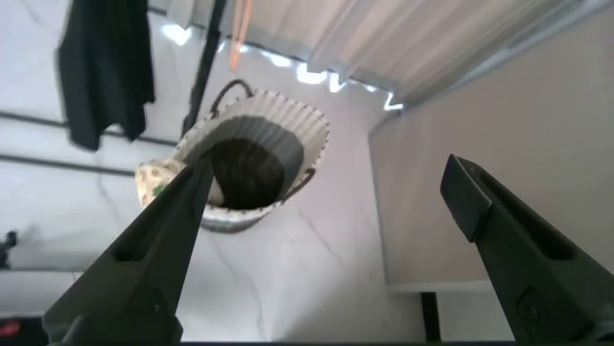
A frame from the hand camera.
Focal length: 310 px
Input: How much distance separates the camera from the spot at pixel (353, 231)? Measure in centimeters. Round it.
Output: 143
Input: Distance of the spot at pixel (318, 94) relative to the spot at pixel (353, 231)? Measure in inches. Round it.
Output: 28
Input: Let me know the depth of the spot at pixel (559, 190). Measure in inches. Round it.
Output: 36
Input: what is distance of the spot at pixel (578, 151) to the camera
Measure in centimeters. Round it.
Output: 90
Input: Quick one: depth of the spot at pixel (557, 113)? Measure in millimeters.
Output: 957
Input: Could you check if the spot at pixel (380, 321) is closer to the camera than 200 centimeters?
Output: yep
